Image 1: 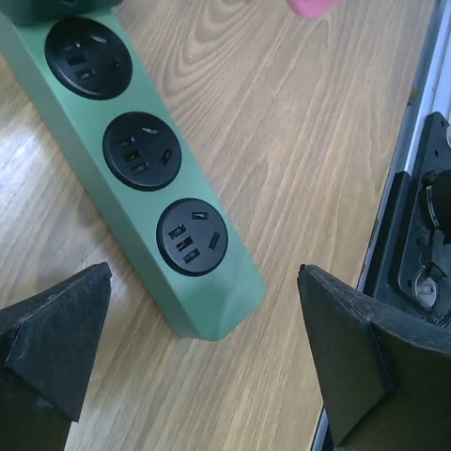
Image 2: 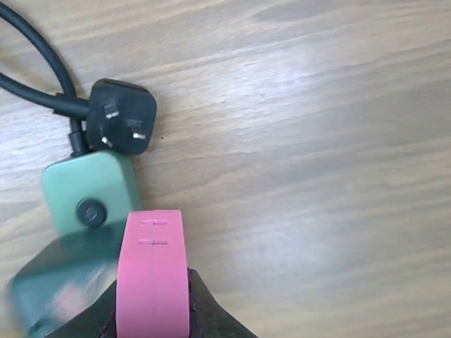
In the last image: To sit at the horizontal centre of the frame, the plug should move right.
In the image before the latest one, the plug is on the left.
